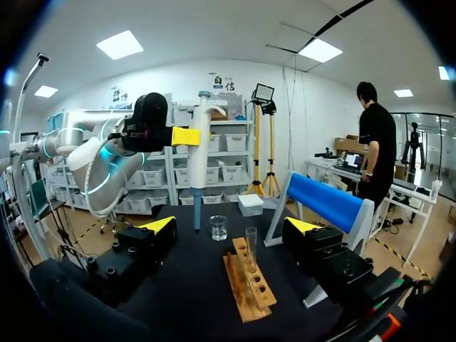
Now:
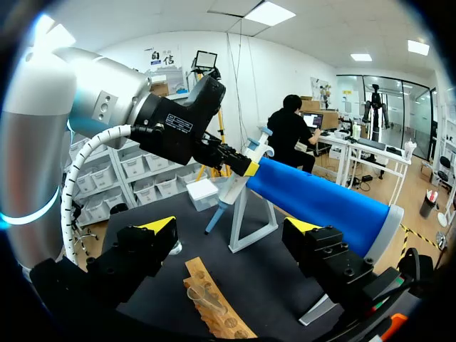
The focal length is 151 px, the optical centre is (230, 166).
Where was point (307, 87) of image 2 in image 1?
[354, 127]
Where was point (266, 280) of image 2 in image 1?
[285, 268]
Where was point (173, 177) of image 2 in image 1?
[219, 194]
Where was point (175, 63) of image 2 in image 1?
[236, 90]
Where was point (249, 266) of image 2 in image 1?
[275, 257]
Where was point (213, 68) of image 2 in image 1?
[270, 100]
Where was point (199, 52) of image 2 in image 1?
[258, 85]
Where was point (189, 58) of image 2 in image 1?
[249, 88]
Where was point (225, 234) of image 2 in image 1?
[262, 234]
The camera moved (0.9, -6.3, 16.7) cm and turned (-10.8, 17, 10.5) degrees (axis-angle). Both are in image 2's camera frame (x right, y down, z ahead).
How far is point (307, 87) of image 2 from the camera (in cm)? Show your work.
In image 1: (354, 127)
Lens distortion: too large to triangulate
Depth by eye: about 322.9 cm
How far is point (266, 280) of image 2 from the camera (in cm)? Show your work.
In image 1: (285, 268)
Lens distortion: too large to triangulate
Depth by eye: about 27.4 cm
